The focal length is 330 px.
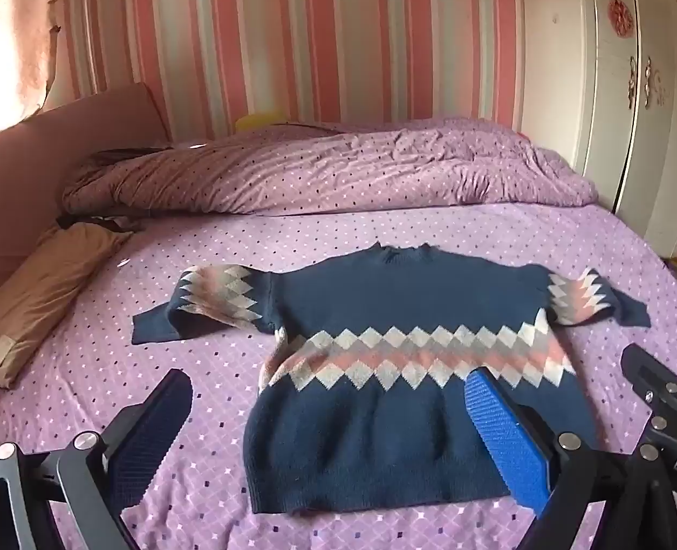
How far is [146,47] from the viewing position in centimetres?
140.4

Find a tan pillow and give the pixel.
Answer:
(35,300)

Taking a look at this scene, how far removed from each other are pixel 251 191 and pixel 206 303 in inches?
19.30

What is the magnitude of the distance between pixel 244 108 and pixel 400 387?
178.2cm

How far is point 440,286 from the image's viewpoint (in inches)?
27.03

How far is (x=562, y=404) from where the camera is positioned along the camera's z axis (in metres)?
0.411

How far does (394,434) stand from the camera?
414 millimetres

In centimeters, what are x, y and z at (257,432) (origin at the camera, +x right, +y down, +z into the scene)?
(-10.6, 20.9, 39.9)

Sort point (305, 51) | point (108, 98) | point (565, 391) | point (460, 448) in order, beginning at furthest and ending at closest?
point (305, 51)
point (108, 98)
point (565, 391)
point (460, 448)

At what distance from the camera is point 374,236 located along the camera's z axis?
877mm

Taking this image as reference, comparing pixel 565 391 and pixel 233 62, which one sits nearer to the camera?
pixel 565 391

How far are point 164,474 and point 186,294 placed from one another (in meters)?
0.337

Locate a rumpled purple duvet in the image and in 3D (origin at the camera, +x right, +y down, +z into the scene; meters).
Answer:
[326,170], at (-0.037, -0.324, 1.001)

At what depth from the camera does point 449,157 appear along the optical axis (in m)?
1.093

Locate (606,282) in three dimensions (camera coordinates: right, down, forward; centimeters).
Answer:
(61.3, 1.4, 58.1)

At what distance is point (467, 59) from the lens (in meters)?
1.494

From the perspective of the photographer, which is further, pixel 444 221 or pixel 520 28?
pixel 520 28

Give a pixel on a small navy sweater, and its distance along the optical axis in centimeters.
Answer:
(380, 304), 64.9 centimeters

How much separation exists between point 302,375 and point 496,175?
3.036ft

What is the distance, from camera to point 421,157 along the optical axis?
1.081 meters
